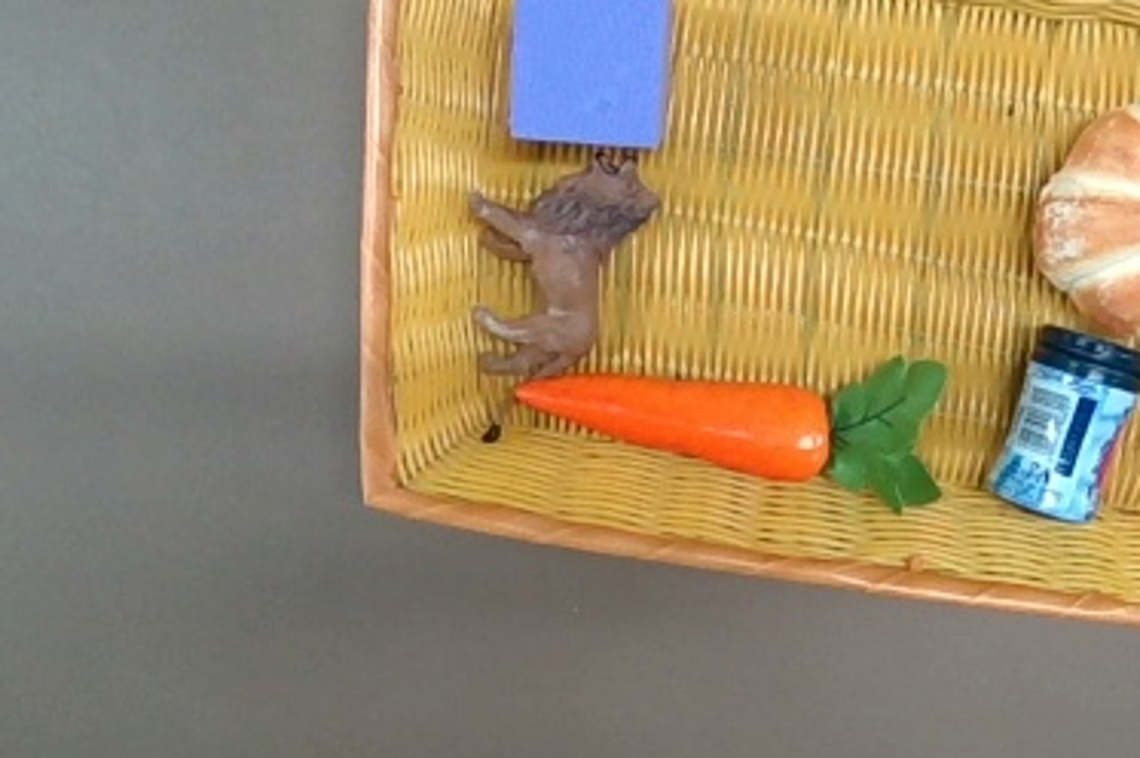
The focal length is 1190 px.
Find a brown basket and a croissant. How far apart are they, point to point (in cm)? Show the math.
Brown basket: at (906, 29), depth ≈ 51.6 cm
Croissant: at (1110, 239), depth ≈ 48.3 cm
Difference across the image ≈ 12.5 cm
Depth difference = 51.6 - 48.3 = 3.3 cm
Distance = sqrt(difference across the image^2 + depth difference^2) = sqrt(12.5^2 + 3.3^2) = 12.9 cm
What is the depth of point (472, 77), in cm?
51.5
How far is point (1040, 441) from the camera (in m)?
0.505
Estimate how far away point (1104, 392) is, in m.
0.496
